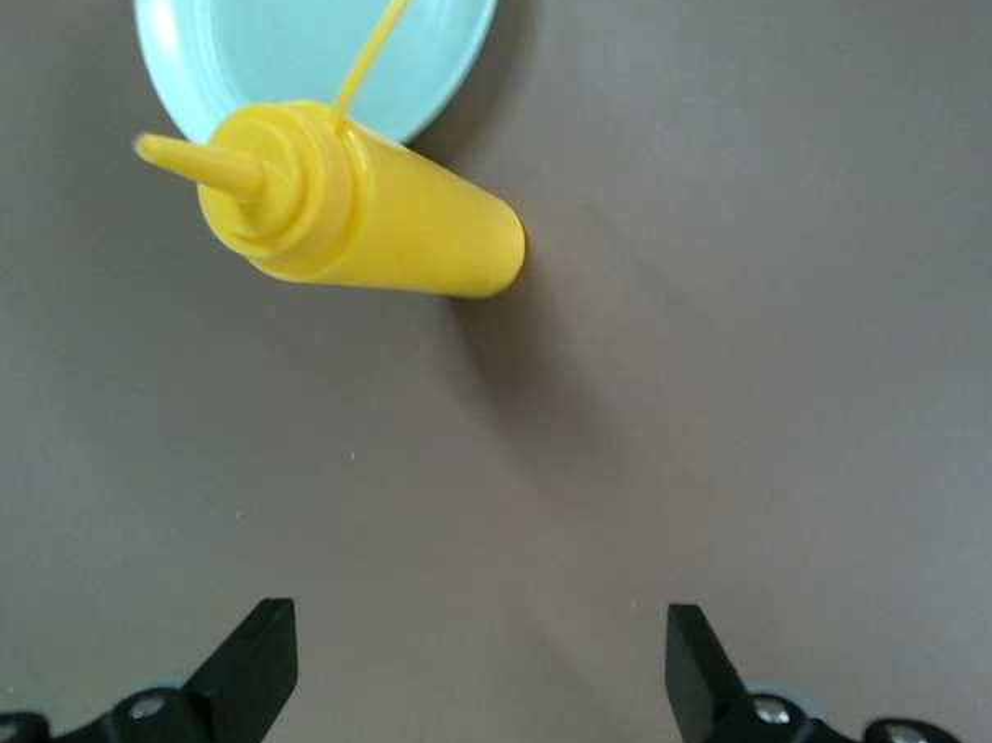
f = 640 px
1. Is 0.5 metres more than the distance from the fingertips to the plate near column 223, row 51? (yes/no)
yes
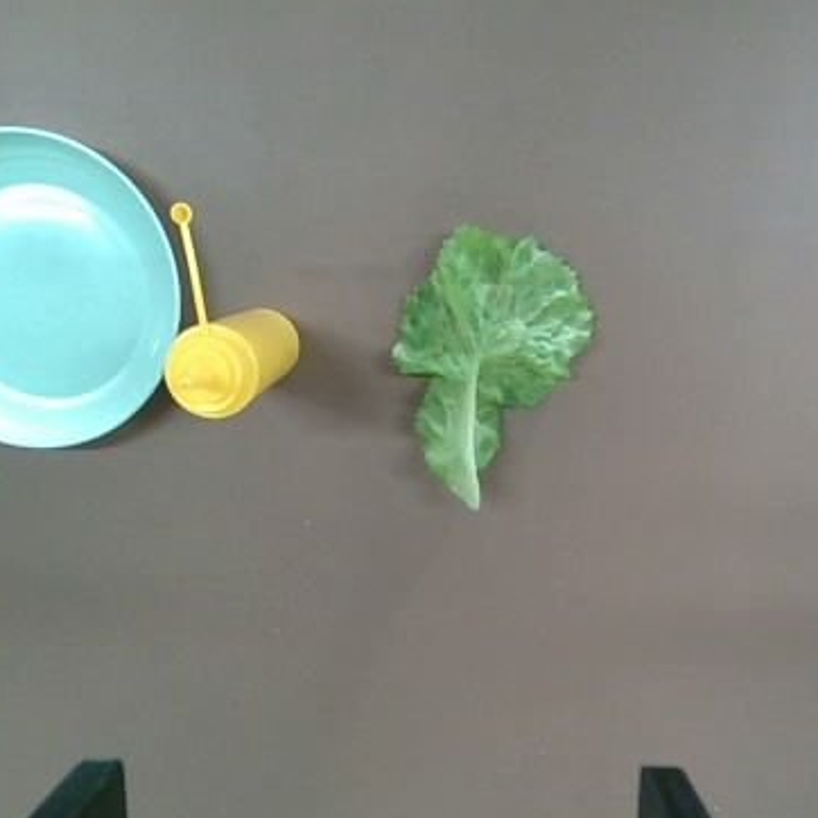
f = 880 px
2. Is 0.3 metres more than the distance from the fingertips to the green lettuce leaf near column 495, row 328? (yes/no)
no
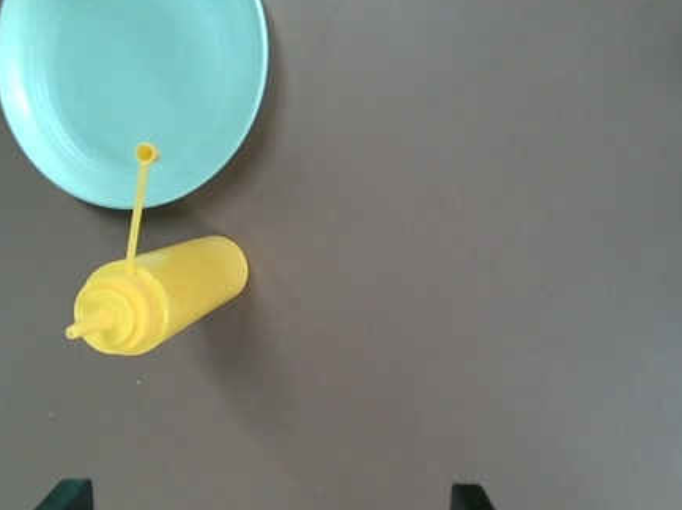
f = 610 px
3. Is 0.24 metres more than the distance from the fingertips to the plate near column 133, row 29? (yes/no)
no
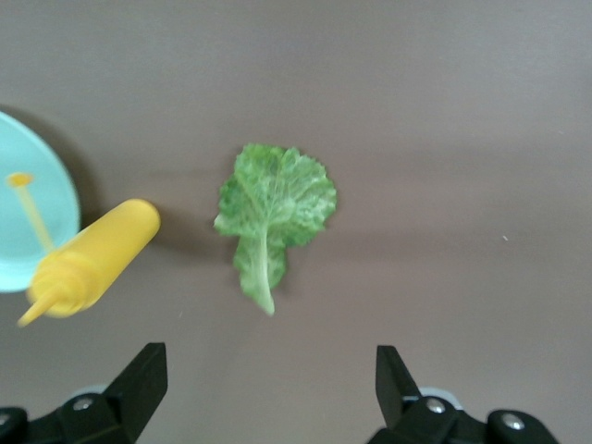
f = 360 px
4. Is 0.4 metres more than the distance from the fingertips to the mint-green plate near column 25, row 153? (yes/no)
yes
